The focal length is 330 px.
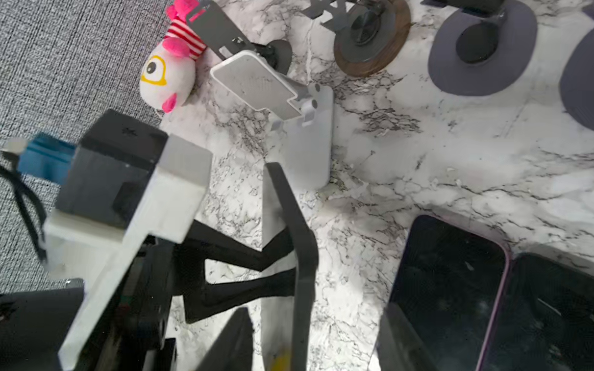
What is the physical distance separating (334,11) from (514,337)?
27.1 cm

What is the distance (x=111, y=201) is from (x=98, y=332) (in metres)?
0.063

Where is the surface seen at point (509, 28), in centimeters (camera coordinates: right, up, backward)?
(17.1, 11.8, -24.1)

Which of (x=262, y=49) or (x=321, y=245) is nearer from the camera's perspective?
(x=321, y=245)

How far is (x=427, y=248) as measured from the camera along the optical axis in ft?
0.831

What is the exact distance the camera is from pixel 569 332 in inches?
7.54

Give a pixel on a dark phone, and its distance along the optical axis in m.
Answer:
(290,263), 0.161 m

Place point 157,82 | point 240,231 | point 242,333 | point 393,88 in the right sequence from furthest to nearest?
point 157,82
point 240,231
point 393,88
point 242,333

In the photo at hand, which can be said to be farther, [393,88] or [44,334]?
[393,88]

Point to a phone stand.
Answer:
(484, 47)

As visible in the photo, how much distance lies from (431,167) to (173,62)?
46.2 cm

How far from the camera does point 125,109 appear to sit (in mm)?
697

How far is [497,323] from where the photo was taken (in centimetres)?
21.7

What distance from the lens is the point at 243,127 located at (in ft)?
1.547

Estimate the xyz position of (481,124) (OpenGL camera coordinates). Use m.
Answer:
(0.145, 0.045, -0.248)

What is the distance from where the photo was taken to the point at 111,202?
0.119 meters

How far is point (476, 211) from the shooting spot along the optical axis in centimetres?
24.3

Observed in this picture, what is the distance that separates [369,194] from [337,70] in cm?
14.4

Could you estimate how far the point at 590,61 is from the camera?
204mm
